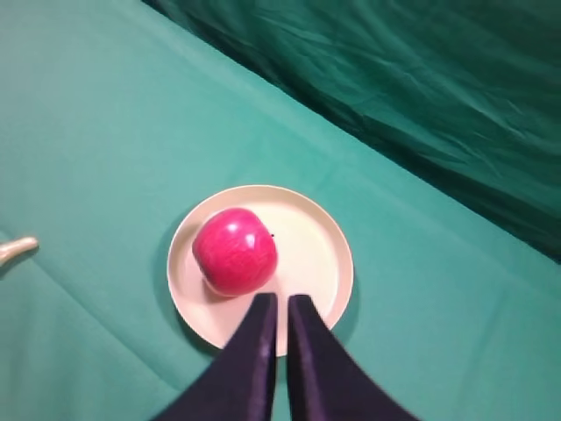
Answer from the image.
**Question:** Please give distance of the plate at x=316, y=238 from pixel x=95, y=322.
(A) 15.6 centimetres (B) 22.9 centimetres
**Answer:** B

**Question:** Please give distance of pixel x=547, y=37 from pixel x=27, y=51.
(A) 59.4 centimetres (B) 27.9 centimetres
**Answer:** A

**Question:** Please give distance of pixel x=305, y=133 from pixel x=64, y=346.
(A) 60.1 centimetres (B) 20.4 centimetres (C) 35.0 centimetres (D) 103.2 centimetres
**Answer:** C

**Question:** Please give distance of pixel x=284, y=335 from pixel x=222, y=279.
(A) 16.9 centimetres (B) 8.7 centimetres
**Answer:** B

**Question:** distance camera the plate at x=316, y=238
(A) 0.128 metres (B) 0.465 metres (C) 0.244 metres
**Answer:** B

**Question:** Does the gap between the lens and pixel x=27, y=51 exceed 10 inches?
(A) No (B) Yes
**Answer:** B

